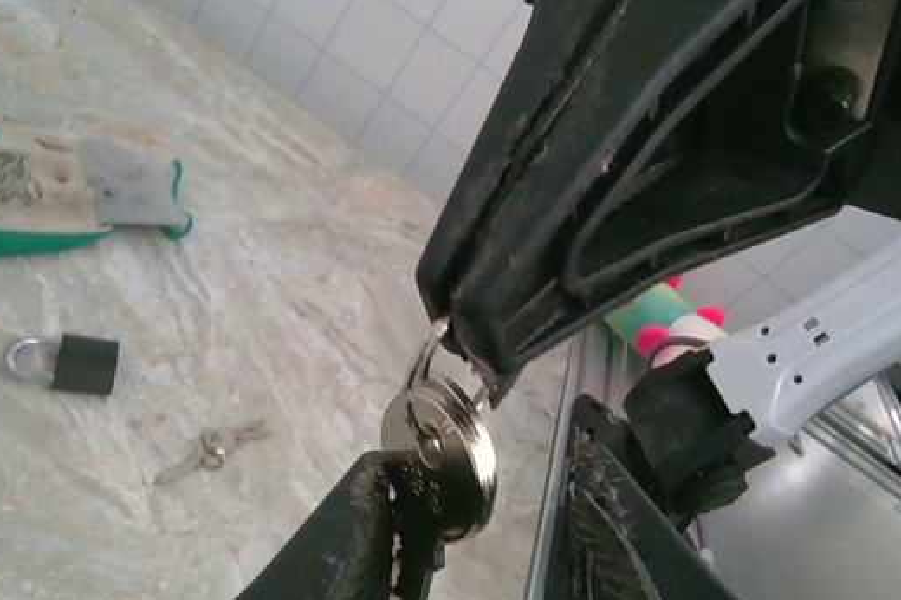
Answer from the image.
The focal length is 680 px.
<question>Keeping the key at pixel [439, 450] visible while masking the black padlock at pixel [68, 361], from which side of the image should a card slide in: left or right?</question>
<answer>Left</answer>
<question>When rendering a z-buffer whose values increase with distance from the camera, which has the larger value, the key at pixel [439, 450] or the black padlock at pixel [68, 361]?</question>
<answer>The black padlock</answer>
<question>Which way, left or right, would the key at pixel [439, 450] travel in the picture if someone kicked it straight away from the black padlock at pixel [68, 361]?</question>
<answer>Right</answer>
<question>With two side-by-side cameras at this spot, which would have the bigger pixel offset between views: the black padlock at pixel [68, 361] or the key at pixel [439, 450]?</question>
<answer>The key</answer>
